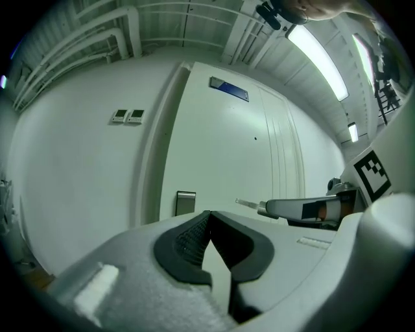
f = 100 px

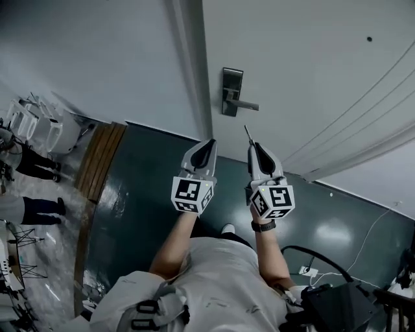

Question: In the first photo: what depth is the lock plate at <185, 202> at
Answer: roughly 328 mm

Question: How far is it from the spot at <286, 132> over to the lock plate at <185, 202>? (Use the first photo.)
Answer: roughly 849 mm

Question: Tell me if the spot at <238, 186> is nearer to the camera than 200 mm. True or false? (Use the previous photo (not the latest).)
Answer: false

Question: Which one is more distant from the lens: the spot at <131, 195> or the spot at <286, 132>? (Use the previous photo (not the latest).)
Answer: the spot at <286, 132>

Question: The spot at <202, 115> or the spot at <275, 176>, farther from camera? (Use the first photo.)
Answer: the spot at <275, 176>

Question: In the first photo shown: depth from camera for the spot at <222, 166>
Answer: roughly 406 mm

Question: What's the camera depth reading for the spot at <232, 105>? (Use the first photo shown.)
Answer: roughly 492 mm

